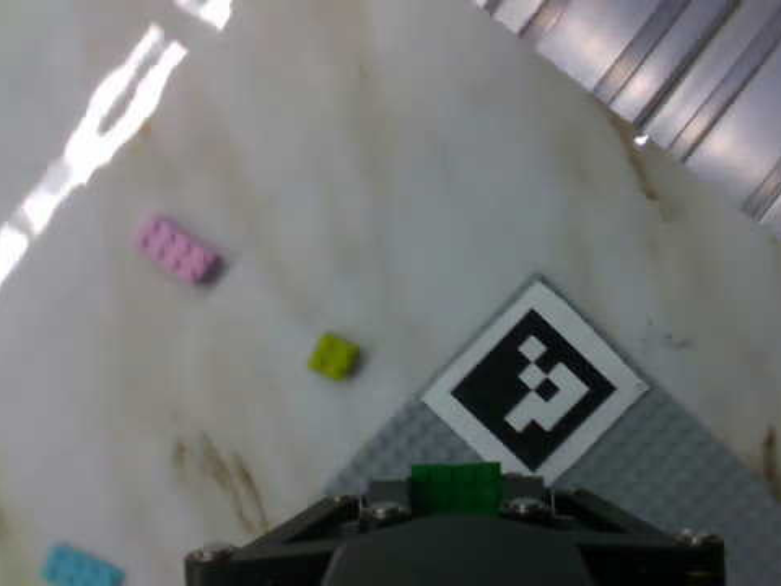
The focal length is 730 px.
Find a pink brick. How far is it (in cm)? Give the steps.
Position in the image: (165, 243)
Opposite edges: (141, 228), (207, 272)
Apparent span = √((207 − 141)² + (272 − 228)²) = 79 px
Actual span ≈ 3.2 cm
Distance = focal length × actual span / apparent span = 730 × 3.2 / 79 = 29.6 cm
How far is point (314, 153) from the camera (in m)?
0.310
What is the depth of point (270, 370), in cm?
31.3
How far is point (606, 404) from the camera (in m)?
0.309
